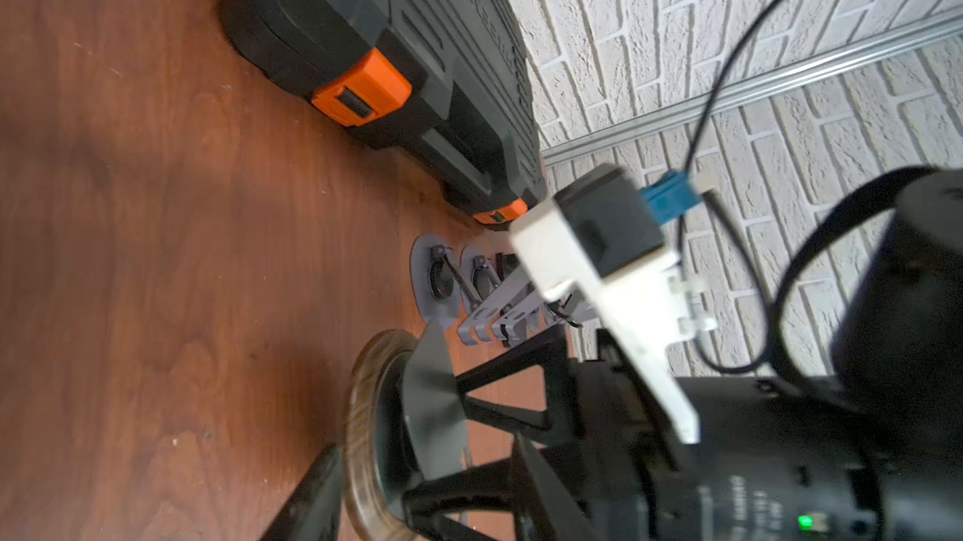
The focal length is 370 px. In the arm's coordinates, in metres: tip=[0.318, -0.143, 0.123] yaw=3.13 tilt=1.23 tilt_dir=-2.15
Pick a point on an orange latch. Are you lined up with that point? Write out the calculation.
Orange latch: at (371, 90)
Spot straight below the gripper: (198, 444)
Offset right in the picture: about 0.024 m
Offset up in the picture: about 0.175 m
Picture right, in the arm's axes = (cos(yaw), sin(yaw)) = (cos(3.13), sin(3.13)) = (-1.000, 0.012)
Picture up, in the arm's axes = (-sin(yaw), cos(yaw)) = (-0.012, -1.000)
Move = offset right * picture right + offset up * picture up = 0.024 * (-1.000, 0.012) + 0.175 * (-0.012, -1.000) = (-0.026, -0.175) m
Target = tip + move = (0.318, -0.143) + (-0.026, -0.175) = (0.292, -0.318) m
Distance to move = sqrt((-0.026)^2 + (-0.175)^2) = 0.177 m
Lined up (within 0.02 m)? 0.177 >= 0.02, so no
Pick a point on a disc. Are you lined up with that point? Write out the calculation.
Disc: at (371, 429)
Spot straight below the gripper: (198, 444)
Offset right in the picture: about 0.042 m
Offset up in the picture: about 0.005 m
Picture right, in the arm's axes = (cos(yaw), sin(yaw)) = (cos(3.13), sin(3.13)) = (-1.000, 0.012)
Picture up, in the arm's axes = (-sin(yaw), cos(yaw)) = (-0.012, -1.000)
Move = offset right * picture right + offset up * picture up = 0.042 * (-1.000, 0.012) + 0.005 * (-0.012, -1.000) = (-0.042, -0.004) m
Target = tip + move = (0.318, -0.143) + (-0.042, -0.004) = (0.276, -0.147) m
Distance to move = sqrt((-0.042)^2 + (-0.004)^2) = 0.042 m
Lined up (within 0.02 m)? 0.042 >= 0.02, so no
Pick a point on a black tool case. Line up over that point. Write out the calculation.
Black tool case: at (367, 10)
Spot straight below the gripper: (198, 444)
Offset right in the picture: about -0.008 m (measured in the arm's xy plane; from this camera angle, the point appears right of the landing spot)
Offset up in the picture: about 0.182 m
Picture right, in the arm's axes = (cos(yaw), sin(yaw)) = (cos(3.13), sin(3.13)) = (-1.000, 0.012)
Picture up, in the arm's axes = (-sin(yaw), cos(yaw)) = (-0.012, -1.000)
Move = offset right * picture right + offset up * picture up = -0.008 * (-1.000, 0.012) + 0.182 * (-0.012, -1.000) = (0.006, -0.182) m
Target = tip + move = (0.318, -0.143) + (0.006, -0.182) = (0.324, -0.325) m
Distance to move = sqrt(0.006^2 + (-0.182)^2) = 0.182 m
Lined up before moving (within 0.02 m)? 0.182 >= 0.02, so no
